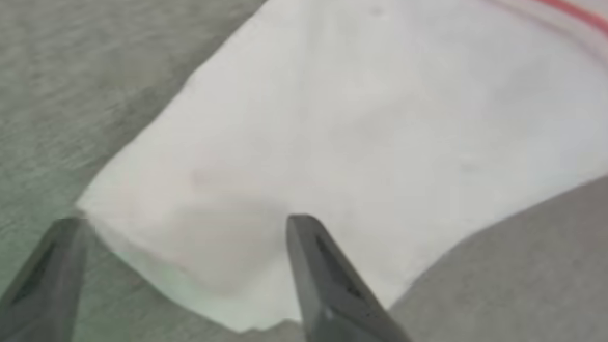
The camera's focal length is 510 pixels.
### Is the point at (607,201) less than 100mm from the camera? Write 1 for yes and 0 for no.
0

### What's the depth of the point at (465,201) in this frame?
About 15.3cm.

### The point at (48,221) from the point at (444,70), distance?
About 11.5cm apart.

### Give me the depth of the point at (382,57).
Roughly 14.8cm.

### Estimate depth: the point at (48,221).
Around 11.5cm.

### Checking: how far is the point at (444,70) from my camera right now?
Looks like 15.5cm.

